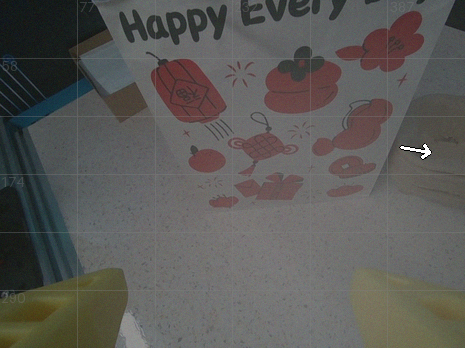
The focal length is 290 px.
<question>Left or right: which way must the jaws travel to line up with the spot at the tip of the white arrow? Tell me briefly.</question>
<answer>Right, as far as I can tell.</answer>
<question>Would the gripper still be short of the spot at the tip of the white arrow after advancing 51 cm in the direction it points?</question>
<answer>No</answer>
